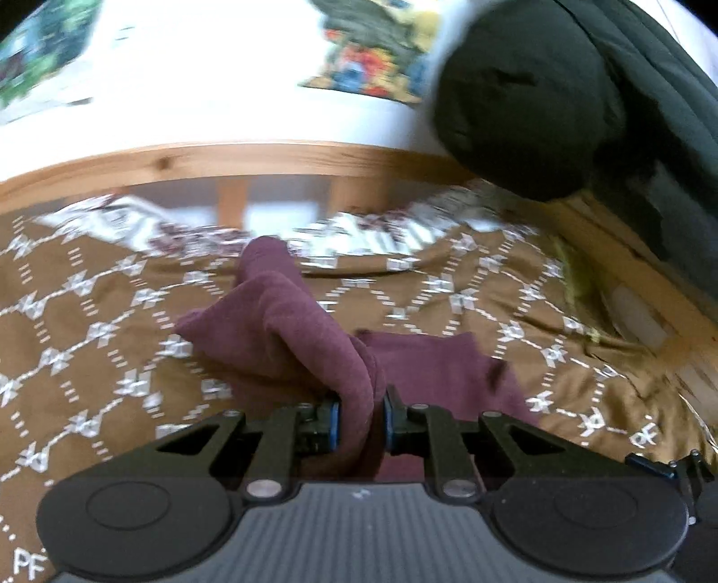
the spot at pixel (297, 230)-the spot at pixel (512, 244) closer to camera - the spot at pixel (512, 244)
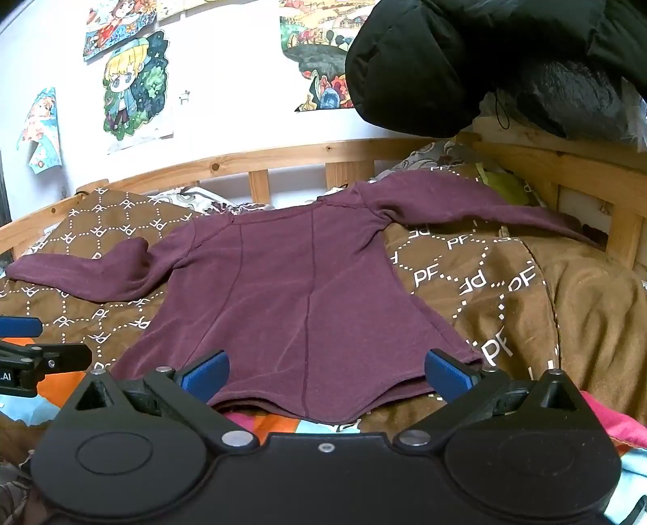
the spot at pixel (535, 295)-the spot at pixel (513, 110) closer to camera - the spot at pixel (535, 295)
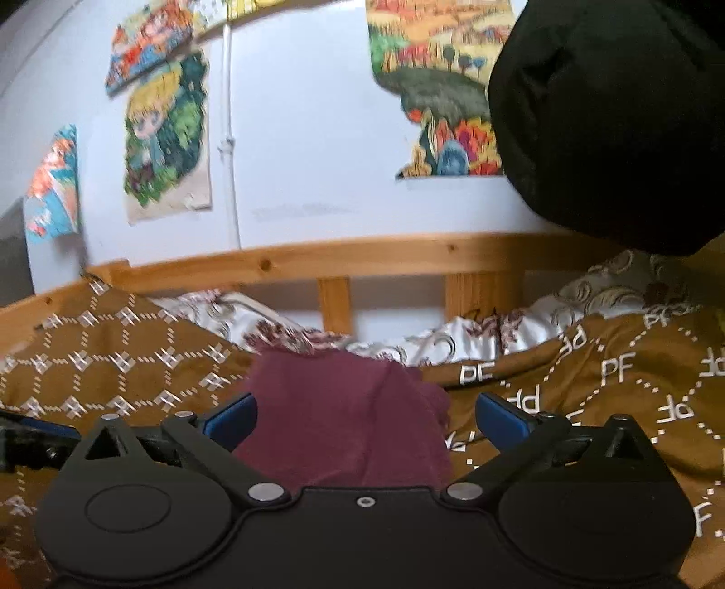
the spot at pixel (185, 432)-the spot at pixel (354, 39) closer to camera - the spot at pixel (185, 432)
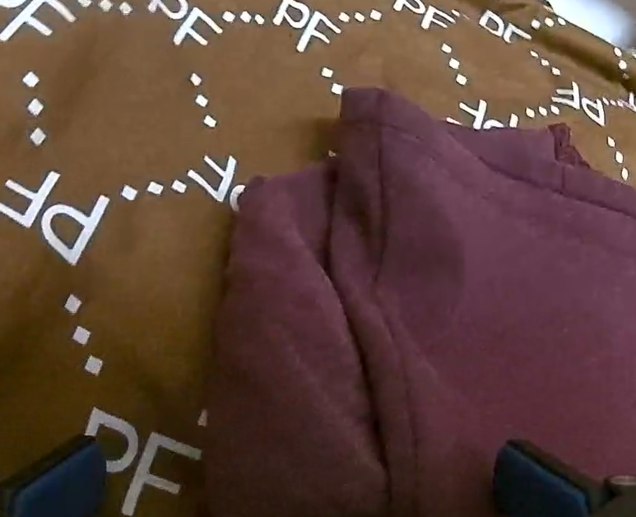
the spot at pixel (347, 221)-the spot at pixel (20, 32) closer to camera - the spot at pixel (20, 32)
